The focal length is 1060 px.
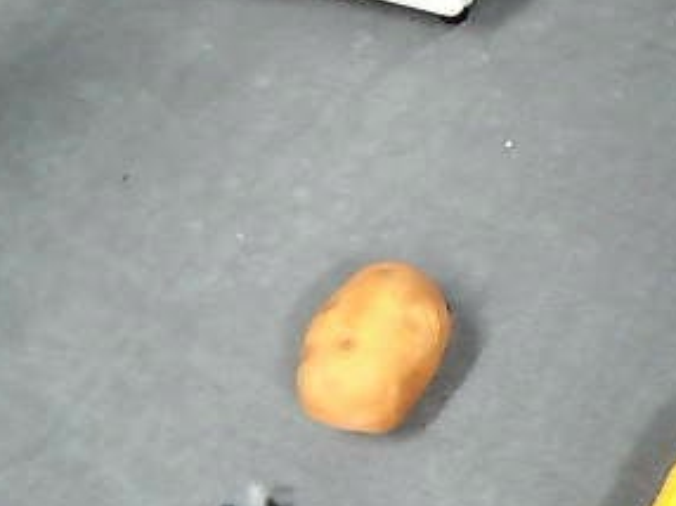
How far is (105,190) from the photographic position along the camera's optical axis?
0.63m

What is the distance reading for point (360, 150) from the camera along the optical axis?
0.62m

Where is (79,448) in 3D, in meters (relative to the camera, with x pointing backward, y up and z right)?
(-0.530, -0.099, -0.132)

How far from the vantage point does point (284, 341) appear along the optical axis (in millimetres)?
553

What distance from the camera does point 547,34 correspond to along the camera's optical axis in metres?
0.66

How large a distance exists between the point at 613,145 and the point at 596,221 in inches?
2.06

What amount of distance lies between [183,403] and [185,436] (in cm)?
1.9

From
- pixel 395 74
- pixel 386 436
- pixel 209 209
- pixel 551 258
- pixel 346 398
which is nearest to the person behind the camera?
pixel 346 398

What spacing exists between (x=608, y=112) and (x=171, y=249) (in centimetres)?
25.7

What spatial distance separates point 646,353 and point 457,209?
0.13m

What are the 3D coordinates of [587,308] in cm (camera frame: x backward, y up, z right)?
(-54.4, -2.8, 12.4)

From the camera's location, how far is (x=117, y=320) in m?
0.57

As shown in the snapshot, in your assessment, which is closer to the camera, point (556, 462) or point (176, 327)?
point (556, 462)

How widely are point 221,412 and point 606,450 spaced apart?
0.19 meters

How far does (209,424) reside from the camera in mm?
529

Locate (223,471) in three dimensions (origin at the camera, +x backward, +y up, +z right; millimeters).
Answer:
(-513, -107, -56)

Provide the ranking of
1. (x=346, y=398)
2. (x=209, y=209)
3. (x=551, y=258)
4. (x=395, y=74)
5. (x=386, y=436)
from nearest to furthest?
(x=346, y=398) → (x=386, y=436) → (x=551, y=258) → (x=209, y=209) → (x=395, y=74)

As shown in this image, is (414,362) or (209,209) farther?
(209,209)

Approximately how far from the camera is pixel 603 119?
61.5 cm

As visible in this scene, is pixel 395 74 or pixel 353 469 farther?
pixel 395 74

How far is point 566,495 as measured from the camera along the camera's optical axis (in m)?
0.49

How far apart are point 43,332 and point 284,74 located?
22.0cm

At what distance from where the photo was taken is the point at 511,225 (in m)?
0.58
